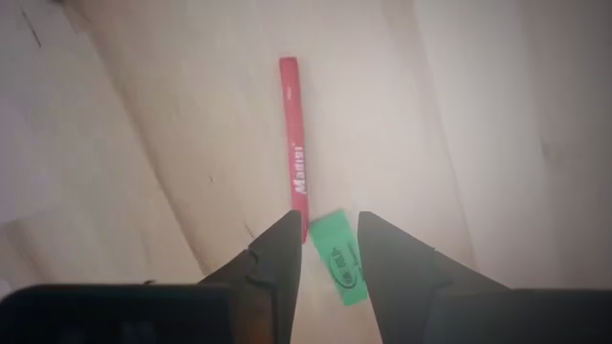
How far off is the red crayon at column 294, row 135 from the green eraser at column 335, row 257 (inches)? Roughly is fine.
3 inches
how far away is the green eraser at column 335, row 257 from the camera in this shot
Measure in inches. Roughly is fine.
6 inches
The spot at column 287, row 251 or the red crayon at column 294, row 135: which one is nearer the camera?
the spot at column 287, row 251
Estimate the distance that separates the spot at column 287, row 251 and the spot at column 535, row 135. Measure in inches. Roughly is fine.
6 inches
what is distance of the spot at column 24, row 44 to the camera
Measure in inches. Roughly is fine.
5 inches
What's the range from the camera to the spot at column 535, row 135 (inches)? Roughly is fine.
6 inches
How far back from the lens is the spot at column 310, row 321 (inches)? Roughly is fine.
7 inches
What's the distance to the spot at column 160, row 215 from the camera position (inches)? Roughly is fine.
6 inches
